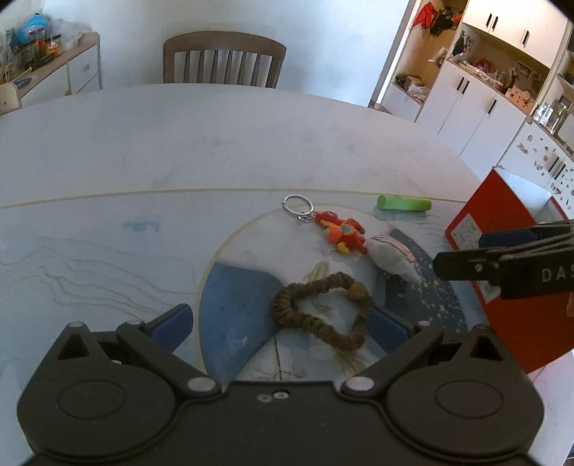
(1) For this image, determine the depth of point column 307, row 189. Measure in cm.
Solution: 26.4cm.
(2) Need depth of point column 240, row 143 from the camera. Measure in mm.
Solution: 291mm.
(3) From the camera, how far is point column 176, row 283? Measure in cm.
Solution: 16.8cm.
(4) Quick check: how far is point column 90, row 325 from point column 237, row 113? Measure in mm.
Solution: 310mm.
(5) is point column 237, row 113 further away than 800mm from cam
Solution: No.
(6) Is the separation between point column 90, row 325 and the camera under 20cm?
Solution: Yes.
